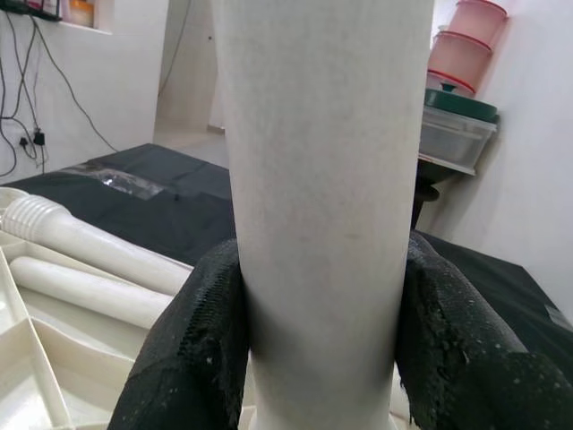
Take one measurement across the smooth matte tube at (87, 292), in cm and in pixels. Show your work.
Physical size: about 2.3 cm
Endpoints: (83, 306), (93, 275)
Size in the image = sqrt((93 - 83)^2 + (306 - 275)^2) = 33 px
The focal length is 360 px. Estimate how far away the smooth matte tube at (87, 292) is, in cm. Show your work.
Depth = focal length * physical size / size in the image = 360 * 2.3 / 33 = 25.1 cm
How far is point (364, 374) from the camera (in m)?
0.07
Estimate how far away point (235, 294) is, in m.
0.07
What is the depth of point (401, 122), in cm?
6.1
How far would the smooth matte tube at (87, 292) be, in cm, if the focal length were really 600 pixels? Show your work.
Depth = focal length * physical size / size in the image = 600 * 2.3 / 33 = 41.8 cm
